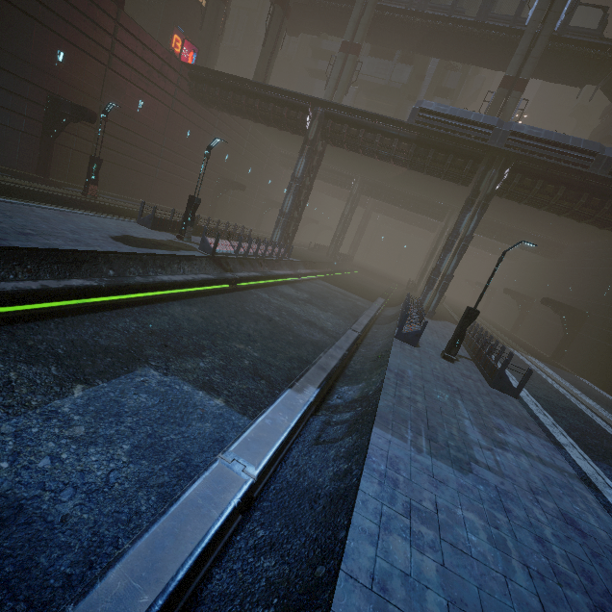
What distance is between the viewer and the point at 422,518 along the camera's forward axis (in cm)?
438

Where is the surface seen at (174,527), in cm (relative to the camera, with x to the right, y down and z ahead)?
(-146, 246, 341)

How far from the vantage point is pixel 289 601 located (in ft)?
10.9

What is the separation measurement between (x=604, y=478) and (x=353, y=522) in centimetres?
829

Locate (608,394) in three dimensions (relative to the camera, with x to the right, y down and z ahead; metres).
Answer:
(20.78, 6.05, 21.16)

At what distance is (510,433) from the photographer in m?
8.42

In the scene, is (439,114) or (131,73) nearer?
(439,114)

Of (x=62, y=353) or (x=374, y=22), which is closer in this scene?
(x=62, y=353)

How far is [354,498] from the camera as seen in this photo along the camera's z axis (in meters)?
4.40

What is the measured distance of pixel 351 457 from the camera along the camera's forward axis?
18.5ft

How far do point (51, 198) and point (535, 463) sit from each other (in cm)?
2148

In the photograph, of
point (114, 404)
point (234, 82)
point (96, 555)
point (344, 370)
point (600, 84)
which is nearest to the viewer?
point (96, 555)

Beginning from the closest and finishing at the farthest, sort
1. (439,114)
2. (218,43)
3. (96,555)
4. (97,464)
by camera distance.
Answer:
(96,555)
(97,464)
(439,114)
(218,43)

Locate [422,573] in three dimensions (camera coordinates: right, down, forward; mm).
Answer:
(1357, 3113, 3576)

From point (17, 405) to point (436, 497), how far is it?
6.89 m

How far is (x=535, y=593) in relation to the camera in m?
3.89

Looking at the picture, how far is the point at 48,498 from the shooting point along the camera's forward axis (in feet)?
12.8

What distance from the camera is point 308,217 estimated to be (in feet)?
209

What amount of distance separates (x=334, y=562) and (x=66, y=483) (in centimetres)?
364

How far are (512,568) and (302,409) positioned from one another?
3.94 meters

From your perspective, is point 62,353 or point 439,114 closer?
point 62,353

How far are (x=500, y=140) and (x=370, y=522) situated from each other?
2400cm

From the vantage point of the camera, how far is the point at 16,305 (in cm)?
710
